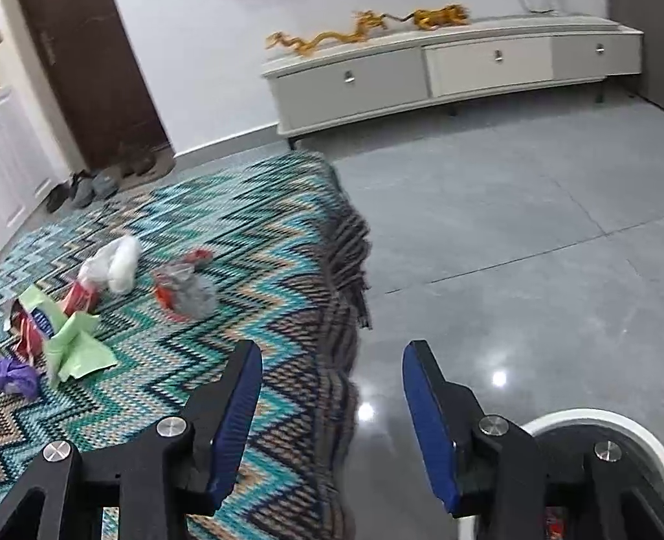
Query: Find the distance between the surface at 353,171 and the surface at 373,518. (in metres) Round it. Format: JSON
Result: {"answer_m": 1.19}
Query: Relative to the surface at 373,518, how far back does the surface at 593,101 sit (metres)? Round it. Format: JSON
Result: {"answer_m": 0.95}
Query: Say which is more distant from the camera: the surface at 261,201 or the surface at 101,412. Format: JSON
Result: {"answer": "surface at 261,201"}
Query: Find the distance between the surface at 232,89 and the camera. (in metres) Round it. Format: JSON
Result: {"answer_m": 1.69}
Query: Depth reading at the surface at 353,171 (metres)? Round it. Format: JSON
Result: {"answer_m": 1.46}
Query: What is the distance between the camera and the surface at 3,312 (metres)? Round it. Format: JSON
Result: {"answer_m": 0.41}
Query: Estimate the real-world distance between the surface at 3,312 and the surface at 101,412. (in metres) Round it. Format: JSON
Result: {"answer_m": 0.32}
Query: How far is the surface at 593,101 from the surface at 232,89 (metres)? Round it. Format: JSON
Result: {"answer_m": 1.76}
